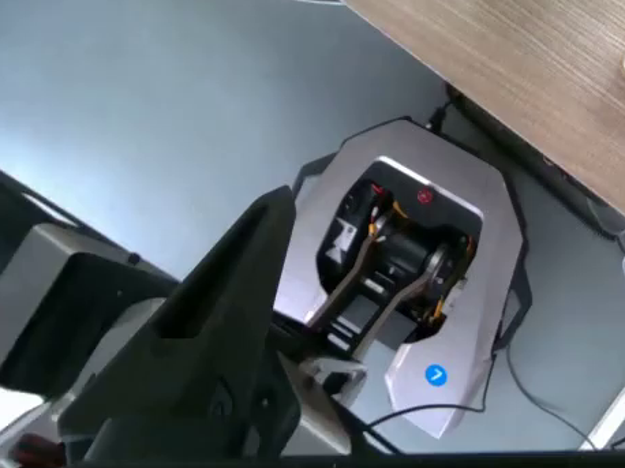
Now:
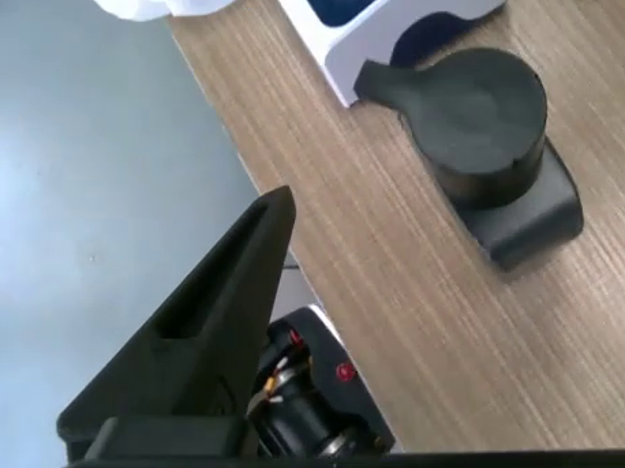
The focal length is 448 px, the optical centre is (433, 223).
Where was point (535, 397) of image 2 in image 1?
[538, 35]
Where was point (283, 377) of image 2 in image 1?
[379, 222]
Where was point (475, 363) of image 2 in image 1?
[498, 32]
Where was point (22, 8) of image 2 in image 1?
[31, 24]
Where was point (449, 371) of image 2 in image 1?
[485, 44]
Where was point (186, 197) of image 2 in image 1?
[241, 128]
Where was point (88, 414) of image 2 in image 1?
on the gripper
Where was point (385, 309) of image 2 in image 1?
[437, 27]
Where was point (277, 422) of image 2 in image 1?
[388, 254]
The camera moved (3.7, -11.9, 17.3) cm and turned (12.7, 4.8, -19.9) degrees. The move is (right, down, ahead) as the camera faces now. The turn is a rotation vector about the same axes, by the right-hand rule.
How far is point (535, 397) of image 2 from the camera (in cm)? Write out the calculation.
Match in image 1: (538, 35)
Lens distortion: small
Without the rotation = (538, 35) rotated by (-12.7, -4.8, 19.9) degrees = (532, 180)
Shift in y = 180 - 397 = -217 px
Pixels from centre = 180 - 223 = -43 px
Depth = (focal length * move down - pixels from centre * move ahead) / shift = (448 * (-11.9) - (-43) * 17.3) / (-217) = (-5331.2 - (-743.9)) / (-217) = -4587.3 / (-217) = 21.1 cm
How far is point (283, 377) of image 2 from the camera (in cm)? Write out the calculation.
Match in image 1: (379, 222)
Lens distortion: small
Without the rotation = (379, 222) rotated by (-12.7, -4.8, 19.9) degrees = (326, 296)
Shift in y = 296 - 377 = -81 px
Pixels from centre = 296 - 223 = 73 px
Depth = (focal length * move down - pixels from centre * move ahead) / shift = (448 * (-11.9) - 73 * 17.3) / (-81) = (-5331.2 - 1262.9) / (-81) = -6594.1 / (-81) = 81.4 cm
